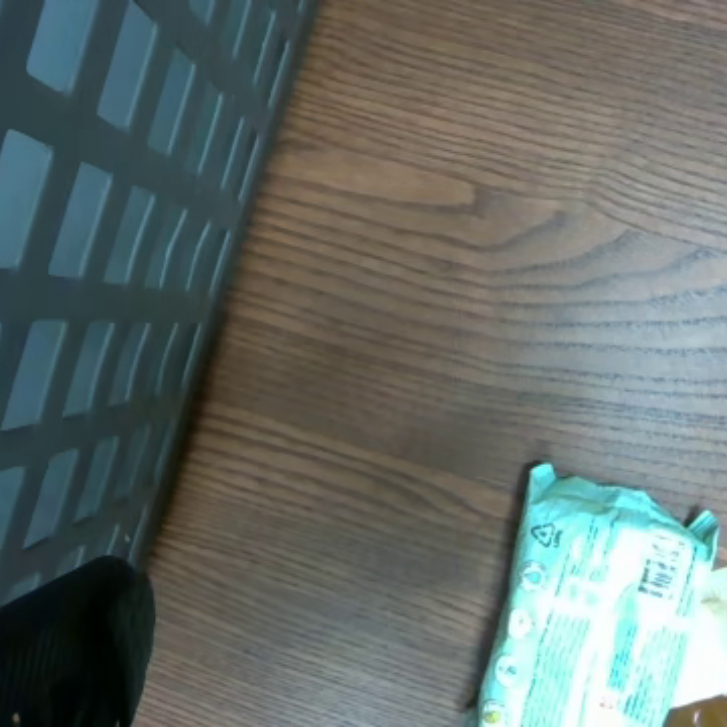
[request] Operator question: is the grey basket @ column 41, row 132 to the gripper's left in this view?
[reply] yep
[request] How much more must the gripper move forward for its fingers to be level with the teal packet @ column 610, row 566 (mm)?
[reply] Close to 126 millimeters.
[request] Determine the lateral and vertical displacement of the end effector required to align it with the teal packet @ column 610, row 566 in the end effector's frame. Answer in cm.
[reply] To center the teal packet @ column 610, row 566 on the tool axis, the gripper moves 6.2 centimeters right and 11.2 centimeters down.
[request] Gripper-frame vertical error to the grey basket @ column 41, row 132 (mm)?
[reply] The gripper's vertical error to the grey basket @ column 41, row 132, expressed in its own frame, is 57 millimeters up.
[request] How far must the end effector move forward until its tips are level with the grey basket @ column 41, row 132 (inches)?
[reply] Around 2.6 inches forward.
